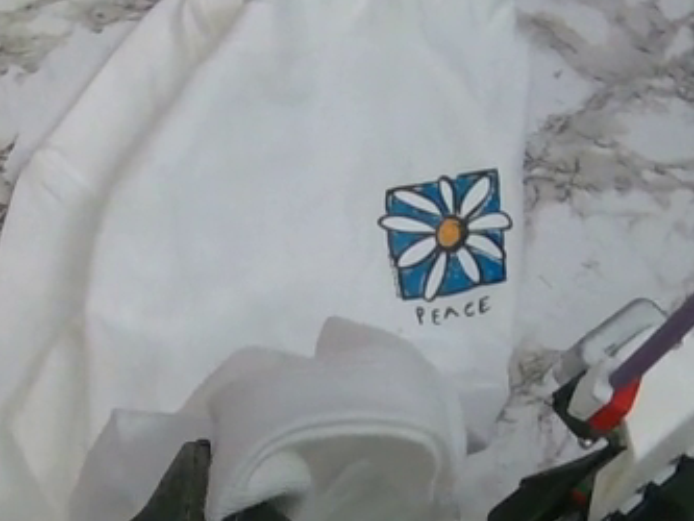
Judging by eye, the surface at <409, 261> is 0.505 m from the camera.
The z-distance from the camera to the surface at <149, 259> is 0.444 m.
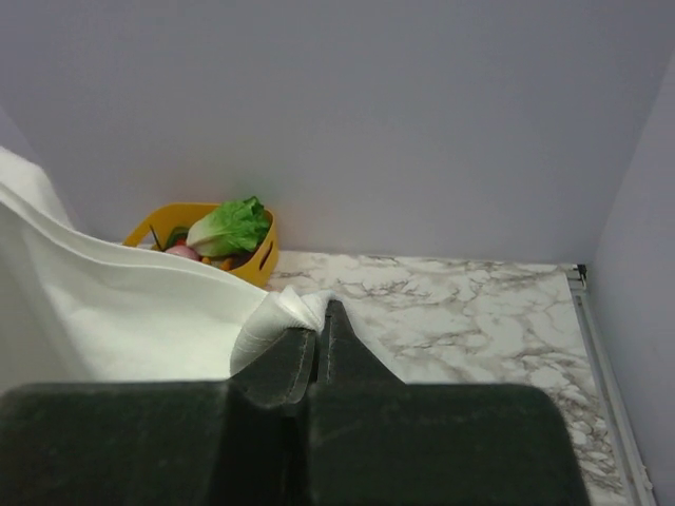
Judging by eye, the surface at <529, 248> is 0.848 m from the camera.
The z-distance from the camera to the surface at <312, 250> is 0.968 m.
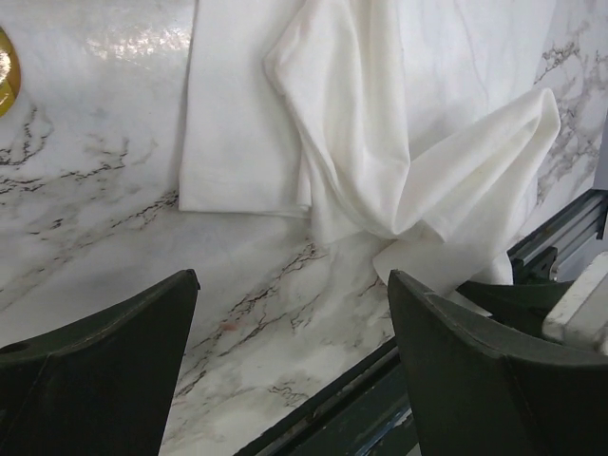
Judging by eye, the surface at <171, 359> is 0.124 m from the camera.
The z-distance from the camera to the surface at <552, 80> is 0.398 m.
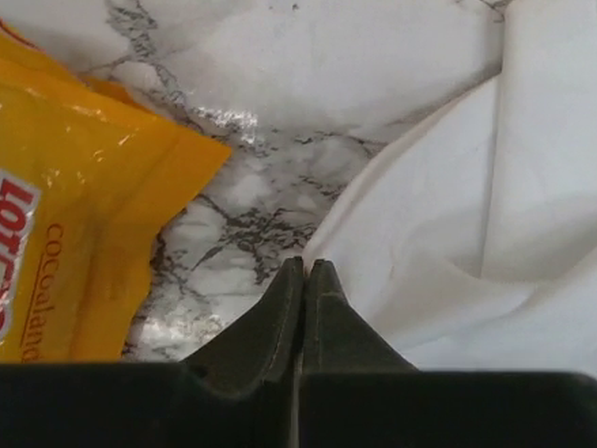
Judging by eye, the surface at <316, 84> is 0.207 m from the camera.
The z-distance from the camera to the surface at <430, 300> is 0.200 m.
